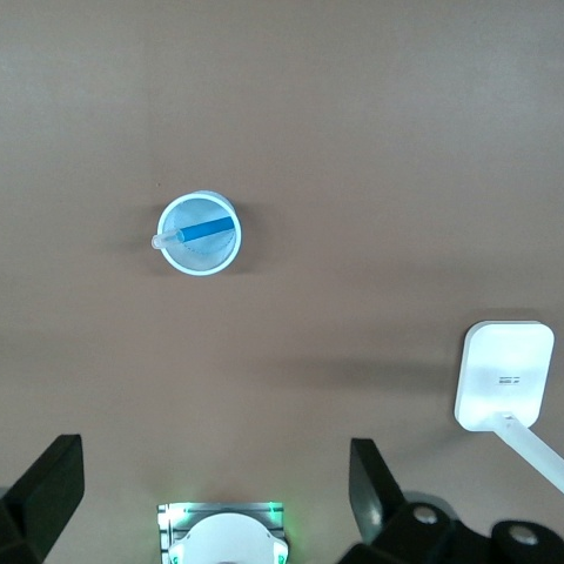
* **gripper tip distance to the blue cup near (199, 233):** 15.1 inches
